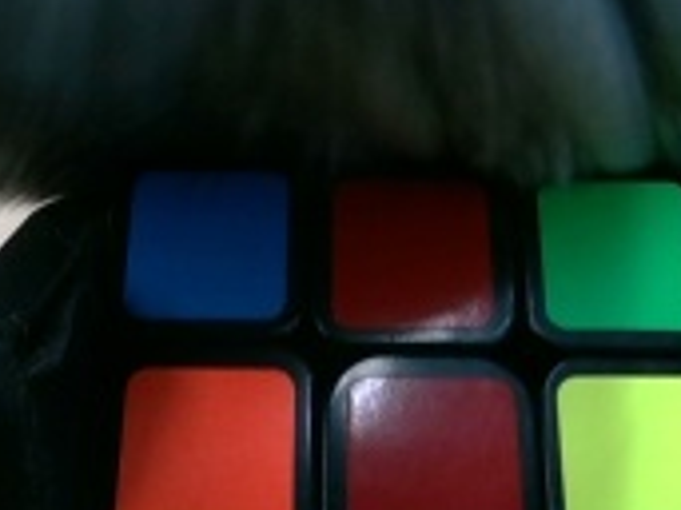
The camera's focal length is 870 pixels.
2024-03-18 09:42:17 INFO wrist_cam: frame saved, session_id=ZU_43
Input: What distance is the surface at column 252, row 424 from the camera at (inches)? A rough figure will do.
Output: 3
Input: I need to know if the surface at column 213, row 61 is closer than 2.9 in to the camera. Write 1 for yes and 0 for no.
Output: 0
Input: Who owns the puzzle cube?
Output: Can't tell from the photo.
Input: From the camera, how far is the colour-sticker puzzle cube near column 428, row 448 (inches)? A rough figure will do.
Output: 3
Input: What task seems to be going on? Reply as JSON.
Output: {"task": "handling or inspecting a puzzle cube up close"}
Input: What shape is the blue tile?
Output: Square with rounded corners.
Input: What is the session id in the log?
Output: The session id is ZU_43.
